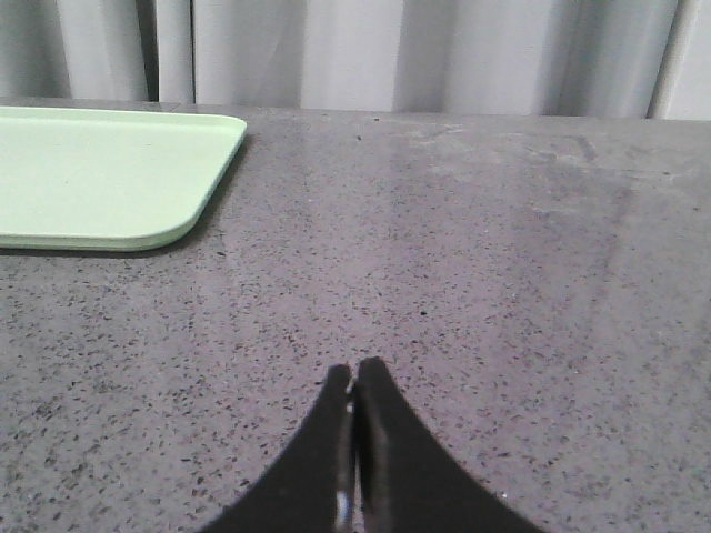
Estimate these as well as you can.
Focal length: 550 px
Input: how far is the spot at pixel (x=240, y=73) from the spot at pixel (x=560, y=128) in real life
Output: It's about 0.354 m.
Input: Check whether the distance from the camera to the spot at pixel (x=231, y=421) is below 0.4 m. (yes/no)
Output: yes
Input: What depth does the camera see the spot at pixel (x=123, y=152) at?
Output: Close to 0.462 m.
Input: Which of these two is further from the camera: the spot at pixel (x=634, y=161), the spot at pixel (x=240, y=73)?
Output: That's the spot at pixel (x=240, y=73).
